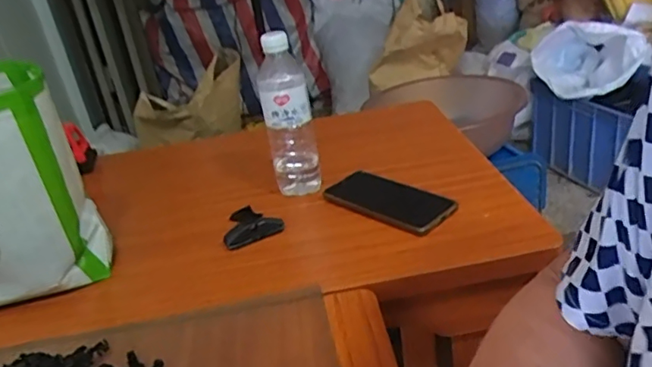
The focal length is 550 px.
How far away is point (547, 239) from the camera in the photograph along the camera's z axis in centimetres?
57.6

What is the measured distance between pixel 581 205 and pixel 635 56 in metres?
0.533

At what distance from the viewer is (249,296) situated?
0.559 metres

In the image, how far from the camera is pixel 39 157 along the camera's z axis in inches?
20.26

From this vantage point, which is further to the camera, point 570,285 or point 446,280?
point 446,280

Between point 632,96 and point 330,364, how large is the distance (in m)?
1.719

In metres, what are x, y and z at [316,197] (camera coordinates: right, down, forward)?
(-0.013, 0.019, 0.731)

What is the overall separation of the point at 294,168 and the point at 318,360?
33.0cm

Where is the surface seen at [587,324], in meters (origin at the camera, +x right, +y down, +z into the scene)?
(0.151, 0.081, 0.316)

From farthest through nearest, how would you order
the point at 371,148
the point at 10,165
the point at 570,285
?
the point at 371,148 → the point at 10,165 → the point at 570,285

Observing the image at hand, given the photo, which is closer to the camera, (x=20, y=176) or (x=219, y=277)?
(x=20, y=176)

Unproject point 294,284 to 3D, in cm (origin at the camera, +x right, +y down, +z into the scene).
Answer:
(-3.3, 10.5, 57.0)

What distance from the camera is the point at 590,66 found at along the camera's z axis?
1.984 m

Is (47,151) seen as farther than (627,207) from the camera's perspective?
Yes

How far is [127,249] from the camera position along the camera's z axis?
0.673 metres

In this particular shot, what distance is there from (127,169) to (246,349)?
48.0cm

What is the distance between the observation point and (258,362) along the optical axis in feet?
1.564

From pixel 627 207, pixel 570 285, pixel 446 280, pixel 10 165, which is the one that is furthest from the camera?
pixel 446 280

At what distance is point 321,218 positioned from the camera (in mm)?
682

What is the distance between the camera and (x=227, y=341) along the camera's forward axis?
50.5 centimetres

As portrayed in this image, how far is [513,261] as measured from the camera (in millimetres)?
576

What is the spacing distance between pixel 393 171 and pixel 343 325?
0.316 metres

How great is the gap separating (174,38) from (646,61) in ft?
6.589
